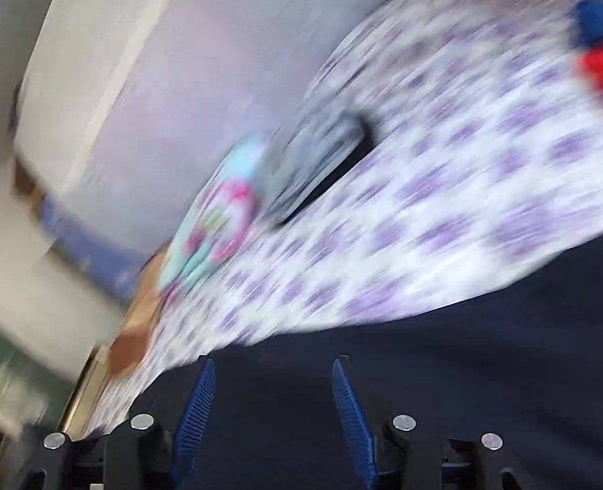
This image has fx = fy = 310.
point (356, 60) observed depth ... 64.0 cm
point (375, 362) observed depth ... 21.4 cm
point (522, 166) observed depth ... 22.0 cm
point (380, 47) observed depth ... 58.4 cm
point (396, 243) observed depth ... 29.9 cm
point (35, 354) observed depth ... 128.4 cm
